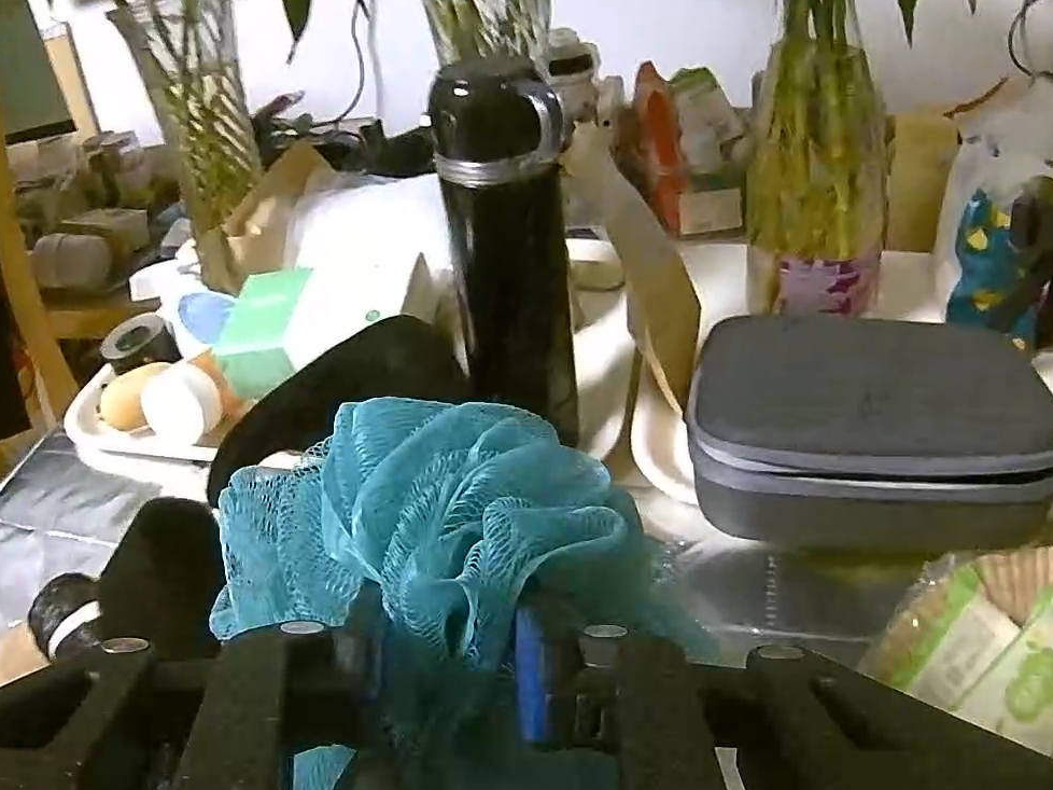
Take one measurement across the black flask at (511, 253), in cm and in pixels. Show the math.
Physical size ≈ 6.1 cm
Edge pixels: (453, 260), (565, 247)
Size in pixels = √((565 − 453)² + (260 − 247)²) = 113 px
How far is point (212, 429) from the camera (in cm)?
55.0
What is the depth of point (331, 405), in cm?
43.7
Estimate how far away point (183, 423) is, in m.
0.541
